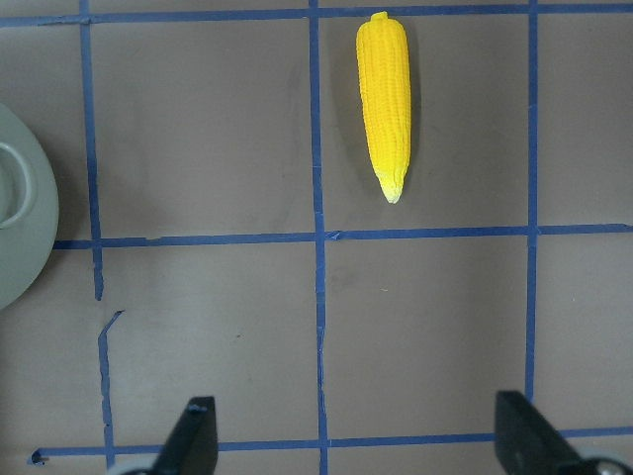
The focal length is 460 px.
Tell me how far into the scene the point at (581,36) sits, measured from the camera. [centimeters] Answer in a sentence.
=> Seen from the camera, the point at (581,36) lies at a depth of 48.8 cm.
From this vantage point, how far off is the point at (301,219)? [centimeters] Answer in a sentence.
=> The depth of the point at (301,219) is 50.2 cm.
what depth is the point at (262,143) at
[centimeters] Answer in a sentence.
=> The point at (262,143) sits 49.3 cm from the camera.
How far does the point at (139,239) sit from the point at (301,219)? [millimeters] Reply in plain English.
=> Straight-line distance, the point at (301,219) to the point at (139,239): 177 mm.
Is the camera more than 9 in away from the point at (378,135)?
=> Yes.
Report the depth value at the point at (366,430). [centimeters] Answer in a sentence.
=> The point at (366,430) lies at roughly 52.7 cm from the camera.
